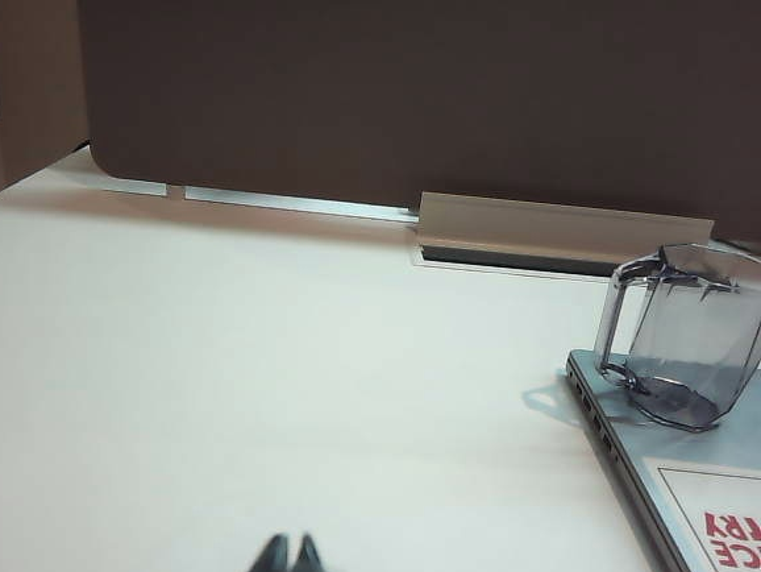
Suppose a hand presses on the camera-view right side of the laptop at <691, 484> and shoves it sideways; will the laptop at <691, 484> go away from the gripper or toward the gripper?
toward the gripper
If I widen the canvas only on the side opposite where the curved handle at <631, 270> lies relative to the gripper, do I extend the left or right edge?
left
